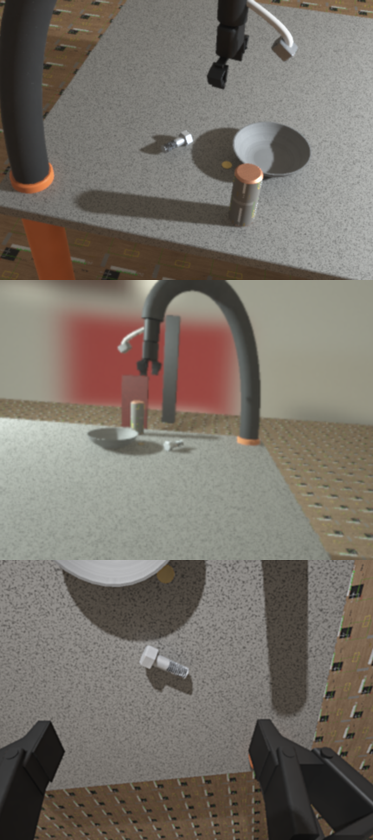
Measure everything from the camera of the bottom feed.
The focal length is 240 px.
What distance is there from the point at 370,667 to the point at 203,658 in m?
1.192

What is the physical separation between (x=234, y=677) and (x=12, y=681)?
0.381 meters

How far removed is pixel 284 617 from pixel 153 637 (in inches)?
7.48

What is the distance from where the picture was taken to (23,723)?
46.6 cm

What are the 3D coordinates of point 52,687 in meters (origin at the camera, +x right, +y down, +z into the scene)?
(-0.235, -0.023, 0.408)

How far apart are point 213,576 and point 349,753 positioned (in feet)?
5.774

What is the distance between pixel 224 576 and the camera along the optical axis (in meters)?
0.298

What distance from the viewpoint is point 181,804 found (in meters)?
2.050

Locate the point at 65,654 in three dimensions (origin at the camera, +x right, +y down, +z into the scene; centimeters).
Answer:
(-19.3, -7.3, 36.6)

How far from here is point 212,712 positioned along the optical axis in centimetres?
45.7

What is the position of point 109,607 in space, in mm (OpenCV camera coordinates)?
(-107, -130, 319)

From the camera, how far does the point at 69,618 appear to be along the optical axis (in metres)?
0.327

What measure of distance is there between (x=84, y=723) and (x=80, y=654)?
0.159 m

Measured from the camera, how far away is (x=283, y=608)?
12.97 inches

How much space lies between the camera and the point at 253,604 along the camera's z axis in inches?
12.73

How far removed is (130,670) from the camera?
1.279 feet

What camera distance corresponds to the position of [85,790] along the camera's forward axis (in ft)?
6.195
